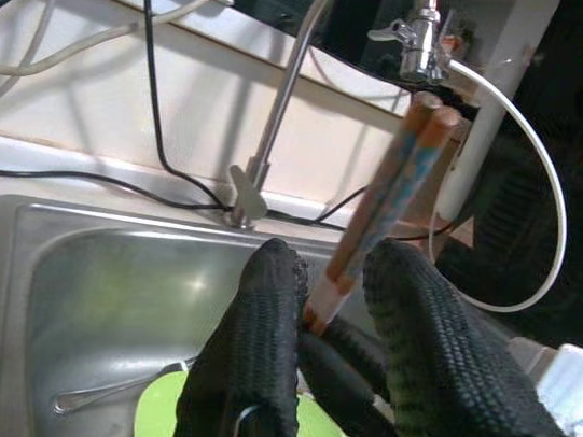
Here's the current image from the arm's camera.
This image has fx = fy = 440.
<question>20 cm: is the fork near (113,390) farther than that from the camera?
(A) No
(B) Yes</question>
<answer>B</answer>
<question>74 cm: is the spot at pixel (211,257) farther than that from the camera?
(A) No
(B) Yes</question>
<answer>A</answer>
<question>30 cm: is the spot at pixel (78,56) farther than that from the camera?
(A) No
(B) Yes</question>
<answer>B</answer>
